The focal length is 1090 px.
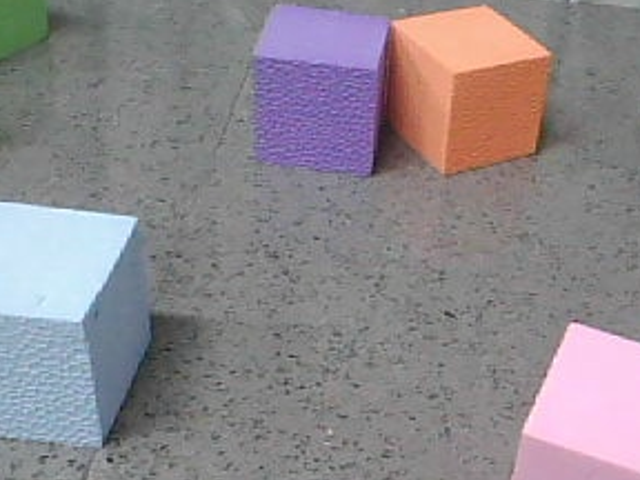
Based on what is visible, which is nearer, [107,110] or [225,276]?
[225,276]

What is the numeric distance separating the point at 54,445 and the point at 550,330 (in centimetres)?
20.3

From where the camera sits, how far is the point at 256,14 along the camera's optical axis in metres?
0.707

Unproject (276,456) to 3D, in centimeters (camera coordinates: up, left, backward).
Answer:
(-7.8, 1.6, -39.8)

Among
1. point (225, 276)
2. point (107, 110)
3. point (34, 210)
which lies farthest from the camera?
point (107, 110)

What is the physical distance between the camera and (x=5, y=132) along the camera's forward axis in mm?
578

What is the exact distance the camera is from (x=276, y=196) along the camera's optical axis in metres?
0.538

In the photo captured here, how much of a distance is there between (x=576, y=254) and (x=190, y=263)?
6.98 inches

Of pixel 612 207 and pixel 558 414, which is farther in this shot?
pixel 612 207

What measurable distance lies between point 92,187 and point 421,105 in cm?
16.5

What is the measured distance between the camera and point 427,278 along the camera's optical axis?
48.6 cm

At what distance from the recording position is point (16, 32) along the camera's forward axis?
0.642 meters

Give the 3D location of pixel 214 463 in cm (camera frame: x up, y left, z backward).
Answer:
(-8.0, 3.7, -39.6)

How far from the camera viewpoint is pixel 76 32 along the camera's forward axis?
2.213ft

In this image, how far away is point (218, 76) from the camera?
0.637 metres

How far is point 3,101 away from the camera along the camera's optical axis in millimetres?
604

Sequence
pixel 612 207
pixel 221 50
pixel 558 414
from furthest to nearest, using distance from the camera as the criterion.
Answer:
pixel 221 50, pixel 612 207, pixel 558 414

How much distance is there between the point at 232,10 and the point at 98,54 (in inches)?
3.95

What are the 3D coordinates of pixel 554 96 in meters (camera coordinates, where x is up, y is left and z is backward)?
(0.084, -0.137, -0.633)

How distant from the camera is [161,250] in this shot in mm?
500

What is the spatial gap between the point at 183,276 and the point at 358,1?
314mm

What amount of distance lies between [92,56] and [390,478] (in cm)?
35.6
